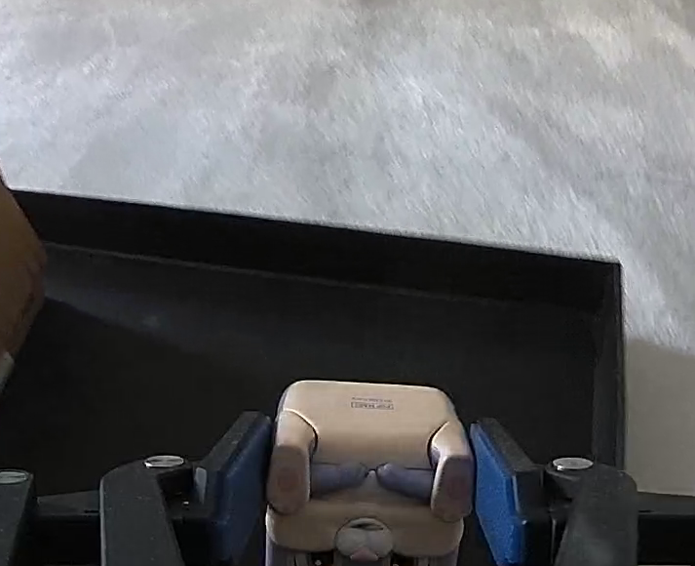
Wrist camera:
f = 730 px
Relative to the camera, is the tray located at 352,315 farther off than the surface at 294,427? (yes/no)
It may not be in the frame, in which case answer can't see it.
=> Yes
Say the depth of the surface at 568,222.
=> 35.0 centimetres
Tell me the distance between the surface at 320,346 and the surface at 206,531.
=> 20.7 centimetres
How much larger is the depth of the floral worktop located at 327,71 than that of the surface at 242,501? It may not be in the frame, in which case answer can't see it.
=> can't see it
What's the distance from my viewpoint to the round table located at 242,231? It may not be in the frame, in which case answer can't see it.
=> can't see it
